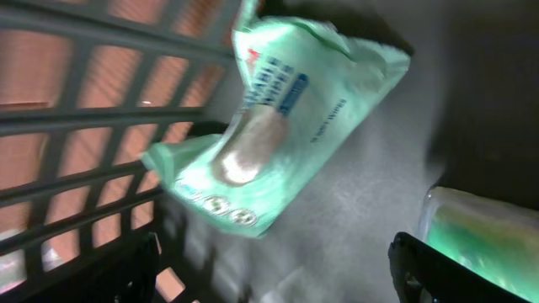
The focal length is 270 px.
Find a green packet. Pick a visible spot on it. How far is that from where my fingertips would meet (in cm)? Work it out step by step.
Where the fingertips would meet: at (268, 248), depth ≈ 9.5 cm
Green packet: at (321, 75), depth ≈ 10.6 cm
Forward = object depth − fingertip depth = 10.6 − 9.5 = 1.1 cm
Right of the fingertips ≈ 2.0 cm
Down from the fingertips ≈ -6.4 cm
Total distance = √(forward² + right² + down²) = √(1.1² + 2.0² + (-6.4)²) = 6.8 cm
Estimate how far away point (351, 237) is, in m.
0.14
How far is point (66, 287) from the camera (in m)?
0.06
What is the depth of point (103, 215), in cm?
15.1
